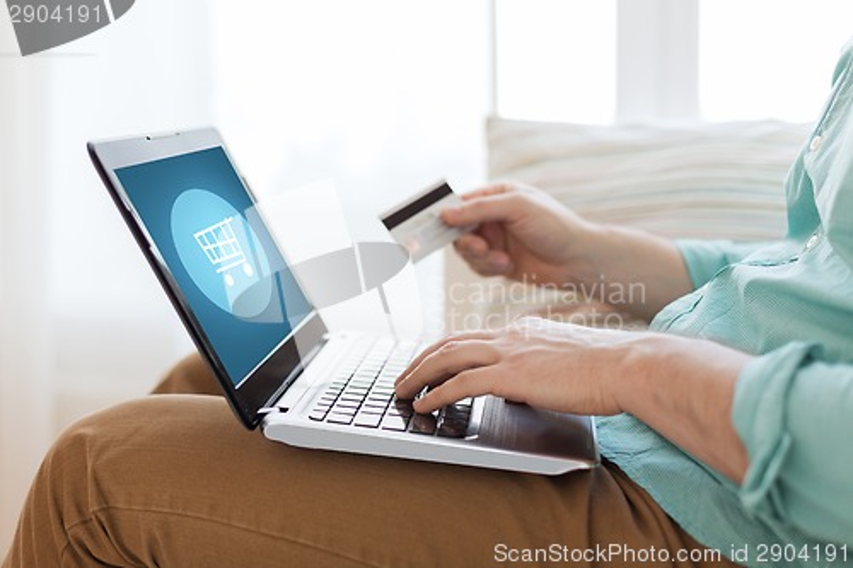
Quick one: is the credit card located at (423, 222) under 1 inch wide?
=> no
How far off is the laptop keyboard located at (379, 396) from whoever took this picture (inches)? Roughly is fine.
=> It's about 47 inches away.
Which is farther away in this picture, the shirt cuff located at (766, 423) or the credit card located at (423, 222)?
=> The credit card is more distant.
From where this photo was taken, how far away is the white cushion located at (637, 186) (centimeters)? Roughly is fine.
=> I'd say 161 centimeters.
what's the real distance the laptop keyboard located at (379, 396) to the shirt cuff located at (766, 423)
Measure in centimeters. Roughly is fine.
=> About 32 centimeters.
